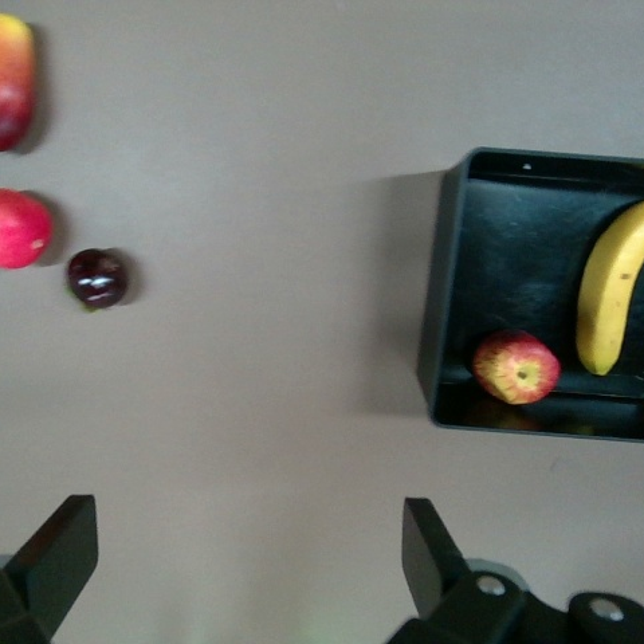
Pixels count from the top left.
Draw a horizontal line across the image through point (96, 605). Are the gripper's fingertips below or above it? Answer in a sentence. The gripper's fingertips appear above point (96, 605) in the image.
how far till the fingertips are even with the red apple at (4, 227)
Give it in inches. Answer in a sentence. Ignoring sideways offset, the red apple at (4, 227) is ahead of the fingertips along the gripper's axis by 12.9 in.
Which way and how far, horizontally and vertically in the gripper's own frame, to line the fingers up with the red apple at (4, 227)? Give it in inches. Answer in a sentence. The sideways and vertical offset from the gripper's axis to the red apple at (4, 227) is 9.8 in left and 5.0 in up.
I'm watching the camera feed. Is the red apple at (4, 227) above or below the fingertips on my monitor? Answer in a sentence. The red apple at (4, 227) appears above the fingertips in the picture.
